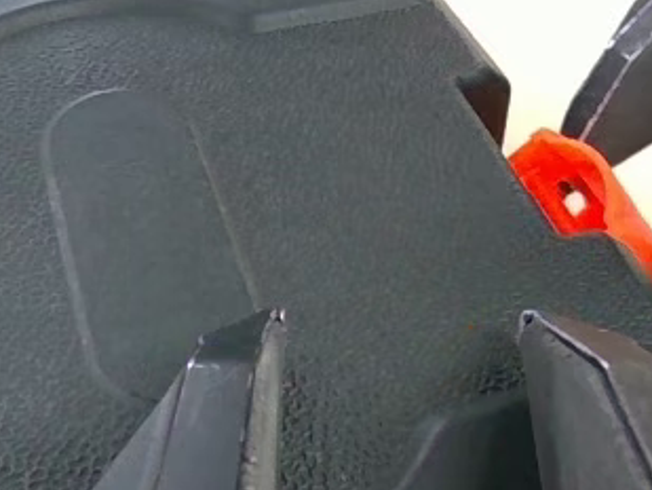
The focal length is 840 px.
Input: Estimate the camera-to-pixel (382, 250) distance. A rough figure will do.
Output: 0.12 m or so.
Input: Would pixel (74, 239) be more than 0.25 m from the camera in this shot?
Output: nope
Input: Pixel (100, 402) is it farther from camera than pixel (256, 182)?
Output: nope
